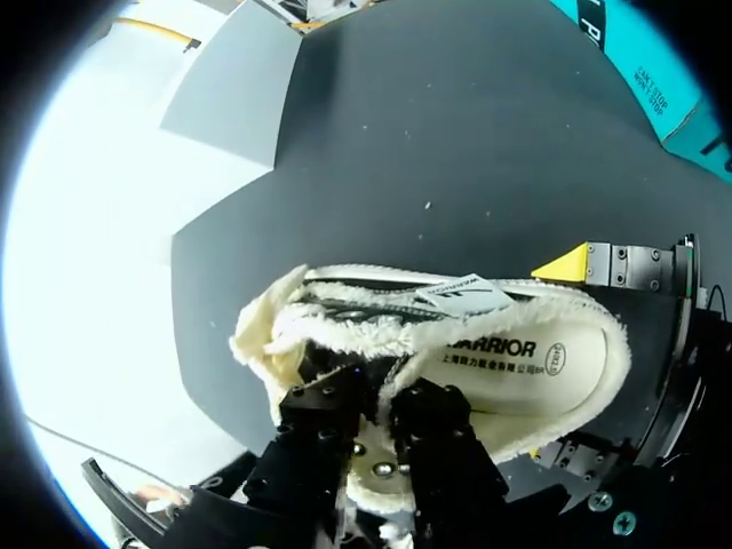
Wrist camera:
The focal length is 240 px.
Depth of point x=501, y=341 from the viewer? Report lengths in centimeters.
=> 11.1 centimeters
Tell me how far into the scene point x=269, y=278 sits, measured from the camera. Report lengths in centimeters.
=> 23.3 centimeters
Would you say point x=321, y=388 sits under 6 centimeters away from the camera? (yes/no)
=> no
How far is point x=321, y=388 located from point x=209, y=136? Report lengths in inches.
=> 8.8 inches
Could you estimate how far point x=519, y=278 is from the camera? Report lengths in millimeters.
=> 132 millimeters
